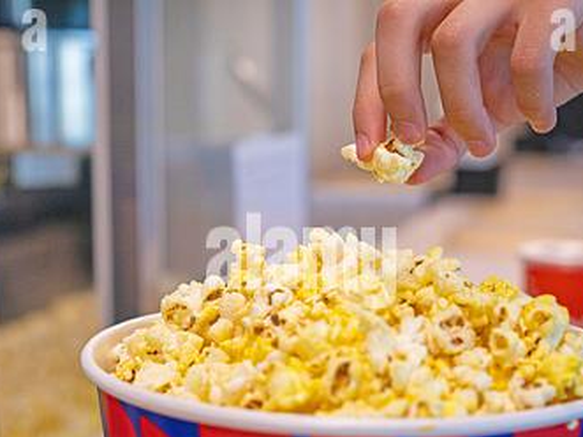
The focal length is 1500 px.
the white rim of bucket @ column 335, row 422 vs the piece of popcorn @ column 388, row 161 closest - The white rim of bucket
the piece of popcorn @ column 388, row 161 overall length - 3.0 centimeters
the piece of popcorn @ column 388, row 161 to the white rim of bucket @ column 335, row 422 dist - 14.1 centimeters
